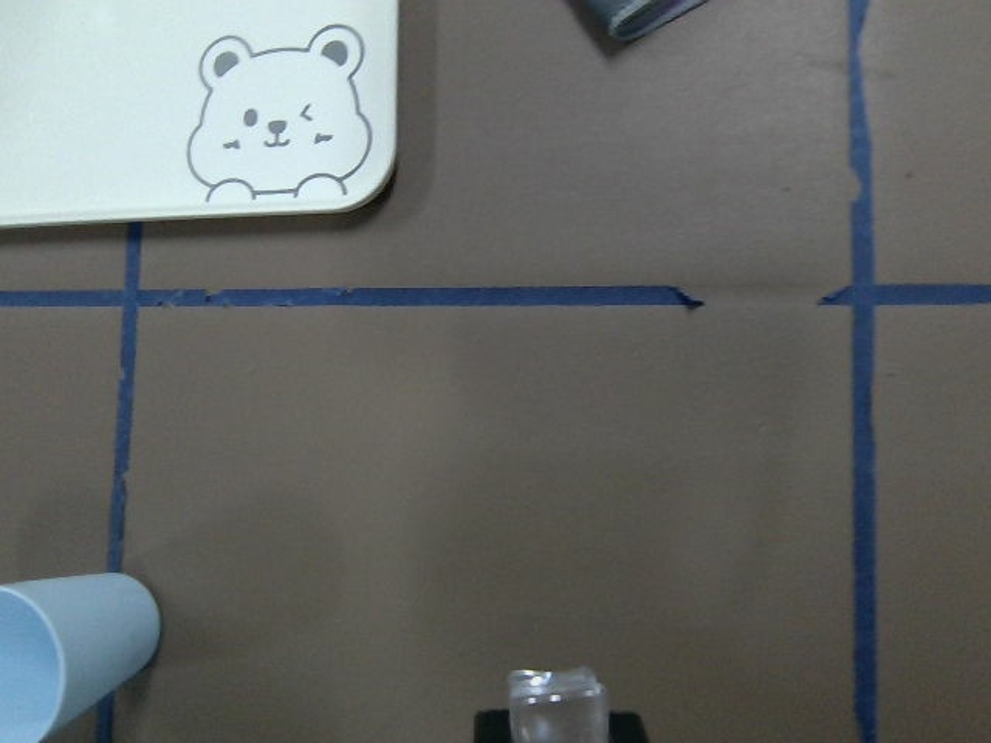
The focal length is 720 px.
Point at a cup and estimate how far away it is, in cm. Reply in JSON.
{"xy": [81, 633], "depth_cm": 33.4}
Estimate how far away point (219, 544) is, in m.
0.396
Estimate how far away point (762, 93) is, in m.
0.356
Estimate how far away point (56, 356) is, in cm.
42.6
